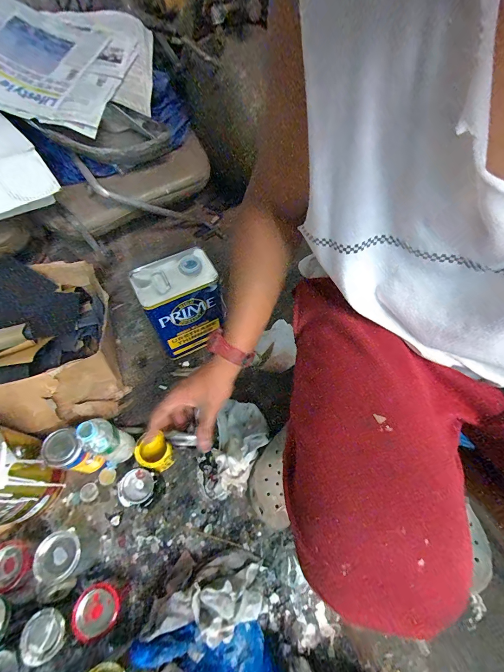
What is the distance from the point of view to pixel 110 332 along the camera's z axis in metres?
0.806

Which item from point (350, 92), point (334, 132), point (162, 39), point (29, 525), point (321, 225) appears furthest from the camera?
point (162, 39)

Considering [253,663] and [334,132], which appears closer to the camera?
[334,132]

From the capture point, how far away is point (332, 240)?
11.18 inches

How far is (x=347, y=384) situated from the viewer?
15.04 inches

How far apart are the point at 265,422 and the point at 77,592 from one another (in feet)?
1.529

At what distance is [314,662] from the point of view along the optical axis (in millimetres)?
526

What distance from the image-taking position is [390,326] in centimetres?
33.8

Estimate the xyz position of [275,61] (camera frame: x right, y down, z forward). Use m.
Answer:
(0.053, -0.615, 0.685)

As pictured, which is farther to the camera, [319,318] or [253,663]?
[253,663]

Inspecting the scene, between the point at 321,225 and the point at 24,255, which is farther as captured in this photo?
the point at 24,255

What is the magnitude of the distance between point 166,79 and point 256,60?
294mm

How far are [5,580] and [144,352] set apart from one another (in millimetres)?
490

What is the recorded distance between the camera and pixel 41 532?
61.6 cm

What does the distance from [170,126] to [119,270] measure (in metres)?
0.425

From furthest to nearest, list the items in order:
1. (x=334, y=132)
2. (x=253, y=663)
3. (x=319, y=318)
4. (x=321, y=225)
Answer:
(x=253, y=663) > (x=319, y=318) > (x=321, y=225) > (x=334, y=132)

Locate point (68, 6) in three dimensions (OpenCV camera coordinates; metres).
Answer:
(-0.431, -0.777, 0.721)

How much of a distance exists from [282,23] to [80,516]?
110.3 centimetres

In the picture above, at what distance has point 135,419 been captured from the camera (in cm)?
72.0

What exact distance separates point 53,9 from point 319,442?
1105 millimetres

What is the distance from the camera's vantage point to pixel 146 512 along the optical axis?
63.6cm

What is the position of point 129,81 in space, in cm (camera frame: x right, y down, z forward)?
(-29.6, -61.5, 74.0)

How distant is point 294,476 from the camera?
1.134 ft
